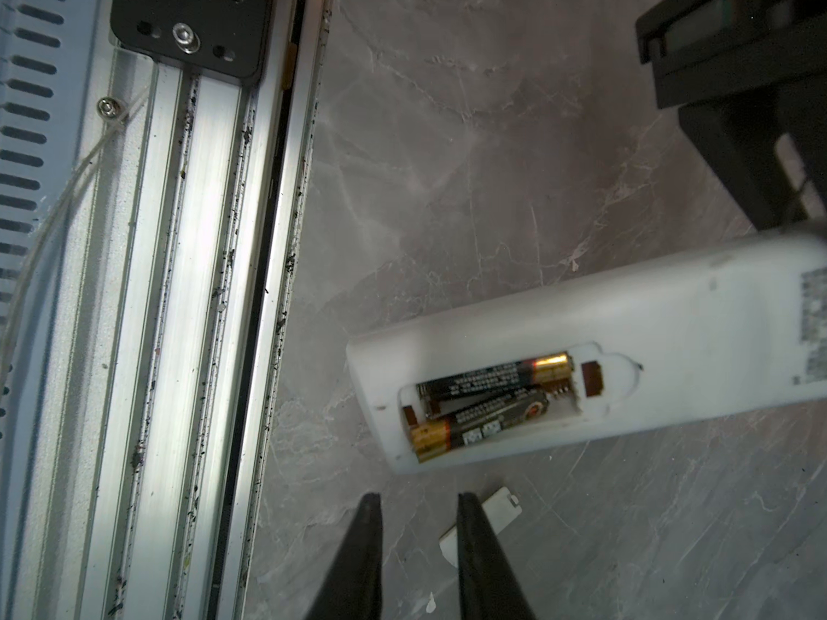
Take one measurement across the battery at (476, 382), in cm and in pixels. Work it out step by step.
Physical size: about 4.6 cm
Opposite edges: (418, 393), (572, 364)
Size in the image = sqrt((572 - 418)^2 + (393 - 364)^2) = 157 px
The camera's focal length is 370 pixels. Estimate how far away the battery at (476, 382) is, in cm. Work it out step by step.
Distance from the camera = focal length * physical size / size in the image = 370 * 4.6 / 157 = 10.8 cm
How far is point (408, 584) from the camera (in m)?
0.250
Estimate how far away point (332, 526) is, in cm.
23.4
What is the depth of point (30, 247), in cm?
18.5
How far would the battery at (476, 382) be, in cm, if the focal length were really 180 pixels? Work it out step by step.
Distance from the camera = focal length * physical size / size in the image = 180 * 4.6 / 157 = 5.3 cm
